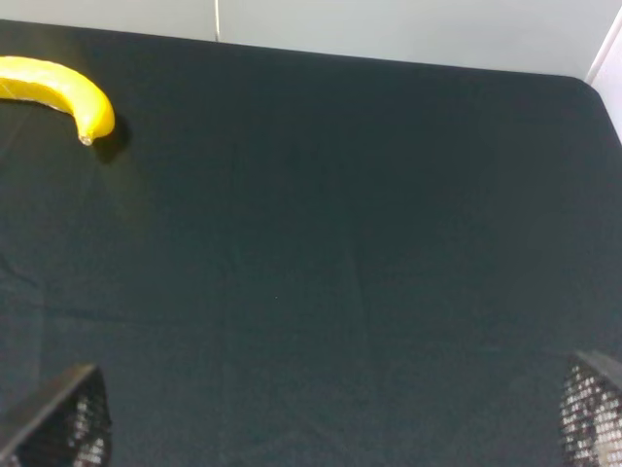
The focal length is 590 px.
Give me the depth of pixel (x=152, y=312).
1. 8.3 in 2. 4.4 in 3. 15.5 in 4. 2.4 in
3
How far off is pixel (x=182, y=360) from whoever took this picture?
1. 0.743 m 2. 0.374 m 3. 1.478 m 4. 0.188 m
2
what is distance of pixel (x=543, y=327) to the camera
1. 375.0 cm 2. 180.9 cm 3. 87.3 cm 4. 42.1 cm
4
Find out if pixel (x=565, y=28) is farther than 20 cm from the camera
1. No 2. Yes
2
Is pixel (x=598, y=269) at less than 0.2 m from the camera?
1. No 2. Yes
1
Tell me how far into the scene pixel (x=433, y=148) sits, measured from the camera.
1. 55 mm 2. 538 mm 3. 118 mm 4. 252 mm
2
